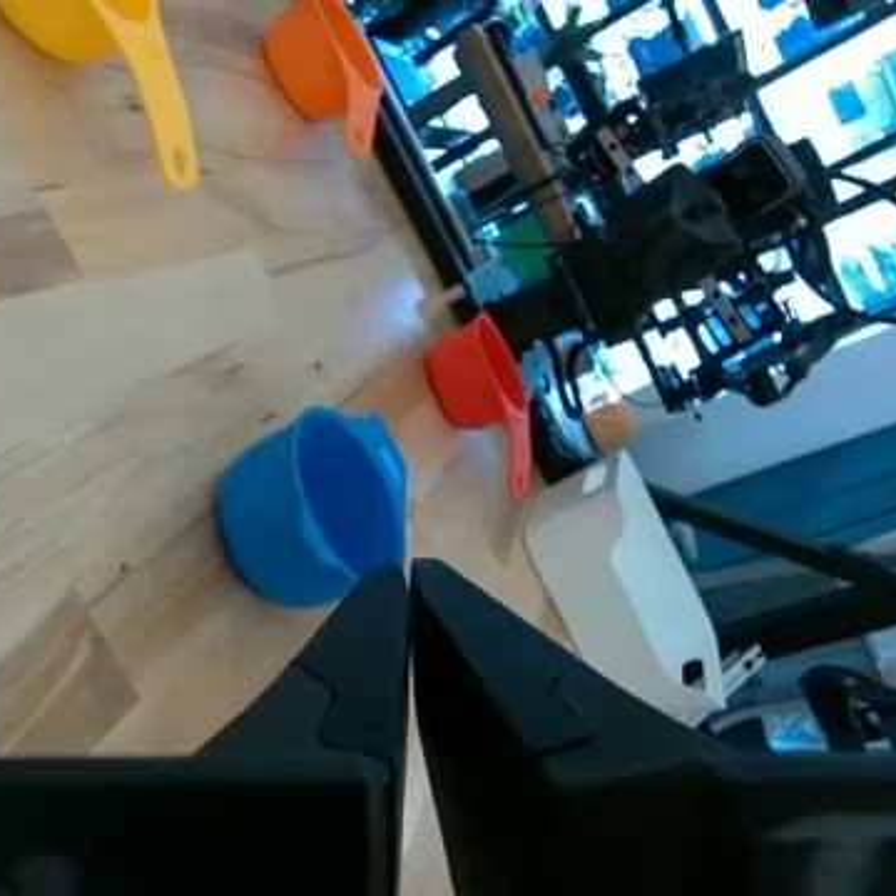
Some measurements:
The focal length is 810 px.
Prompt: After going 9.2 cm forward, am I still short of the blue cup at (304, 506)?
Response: Yes

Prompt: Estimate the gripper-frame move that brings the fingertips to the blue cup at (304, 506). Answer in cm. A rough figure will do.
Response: Go 2 cm left, 6 cm down and 17 cm forward.

